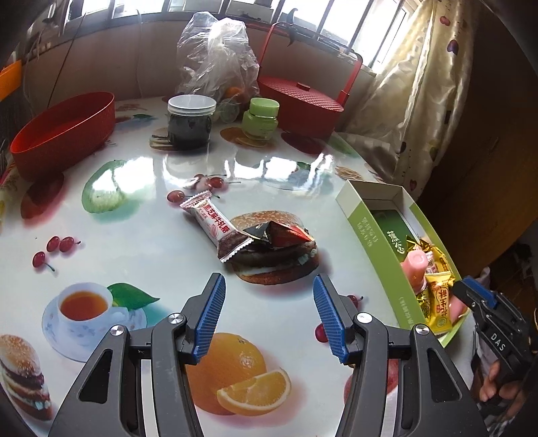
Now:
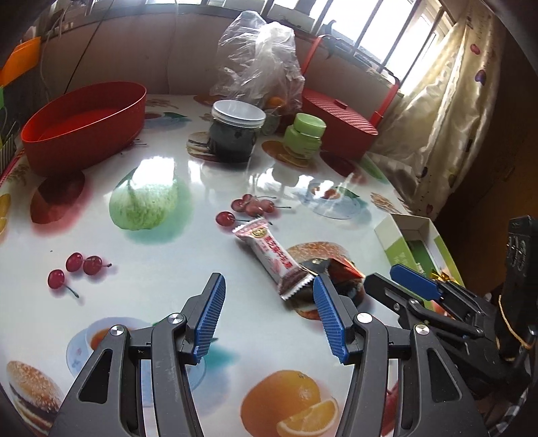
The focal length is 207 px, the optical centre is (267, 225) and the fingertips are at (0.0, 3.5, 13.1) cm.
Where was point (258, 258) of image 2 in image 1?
[201, 227]
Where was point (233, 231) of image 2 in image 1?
[181, 205]
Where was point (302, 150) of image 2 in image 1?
[259, 132]
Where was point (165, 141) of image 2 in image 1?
[132, 139]
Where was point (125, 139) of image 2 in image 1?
[97, 141]
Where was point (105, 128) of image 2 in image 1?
[78, 134]
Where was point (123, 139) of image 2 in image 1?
[95, 141]
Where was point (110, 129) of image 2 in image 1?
[83, 134]
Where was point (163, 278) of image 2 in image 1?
[119, 248]
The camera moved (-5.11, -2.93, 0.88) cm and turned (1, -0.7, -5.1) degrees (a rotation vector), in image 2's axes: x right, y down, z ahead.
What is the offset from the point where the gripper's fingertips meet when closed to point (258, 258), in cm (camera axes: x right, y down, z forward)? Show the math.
Same point in image 1: (201, 227)
Lens distortion: small
Corrected for the turn = (201, 227) rotated by (-1, 0.7, 5.1) degrees = (204, 225)
Disparity in x = 204 - 258 = -54 px
Pixels from centre = 204 - 267 = -63 px
Depth = (focal length * move right - pixels from centre * move ahead) / disparity = (207 * (-5.11) - (-63) * 0.88) / (-54) = (-1057.77 - (-55.44)) / (-54) = -1002.33 / (-54) = 18.6 cm
Right of the camera = (x - centre x) * depth / focal length = (258 - 267) * 18.6 / 207 = -0.8 cm
Down from the camera = (y - centre y) * depth / focal length = (258 - 225) * 18.6 / 207 = 3.0 cm
Offset = (right, down, depth) - fingertips = (-0.8, 3.0, 18.6) - (0.0, 3.5, 13.1) = (-0.8, -0.5, 5.5) cm
Between the fingers? no
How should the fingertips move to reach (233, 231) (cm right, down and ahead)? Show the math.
Same point in image 1: (181, 205)
Lens distortion: too large to triangulate
Depth: about 18.6 cm
Right of the camera = (x - centre x) * depth / focal length = (233 - 267) * 18.6 / 207 = -3.1 cm
Down from the camera = (y - centre y) * depth / focal length = (231 - 225) * 18.6 / 207 = 0.5 cm
Offset = (right, down, depth) - fingertips = (-3.1, 0.5, 18.6) - (0.0, 3.5, 13.1) = (-3.1, -3.0, 5.5) cm
Between the fingers? no
